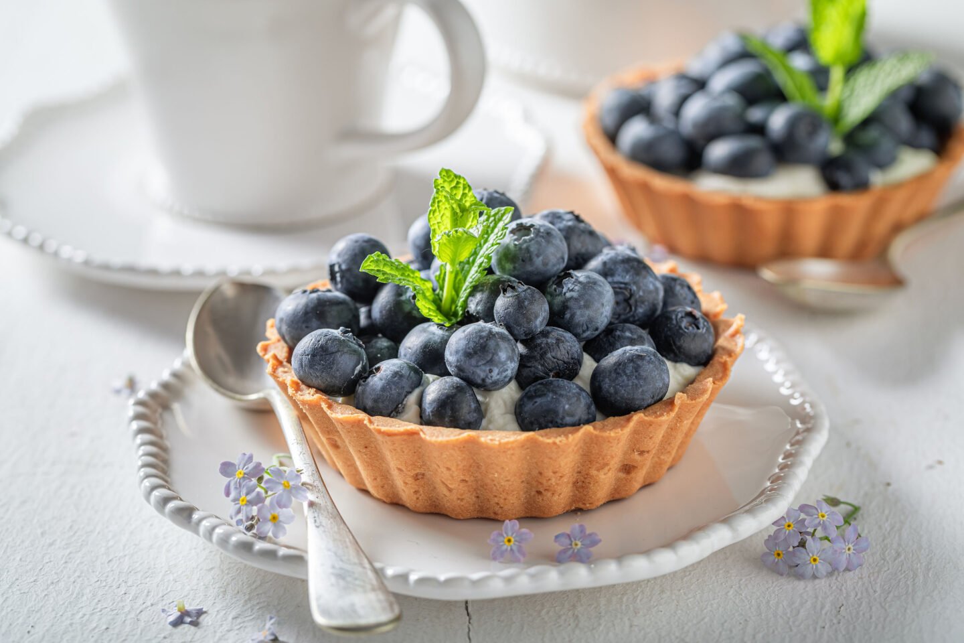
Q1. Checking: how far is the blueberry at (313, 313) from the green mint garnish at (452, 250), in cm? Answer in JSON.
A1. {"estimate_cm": 4}

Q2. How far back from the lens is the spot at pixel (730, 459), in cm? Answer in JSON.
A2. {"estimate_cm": 34}

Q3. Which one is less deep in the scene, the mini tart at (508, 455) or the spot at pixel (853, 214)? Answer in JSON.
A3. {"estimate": "mini tart at (508, 455)"}

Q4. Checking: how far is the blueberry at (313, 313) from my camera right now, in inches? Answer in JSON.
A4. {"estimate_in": 13}

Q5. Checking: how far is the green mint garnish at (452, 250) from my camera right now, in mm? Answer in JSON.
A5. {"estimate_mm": 323}

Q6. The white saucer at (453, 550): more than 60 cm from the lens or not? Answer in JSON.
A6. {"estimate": false}

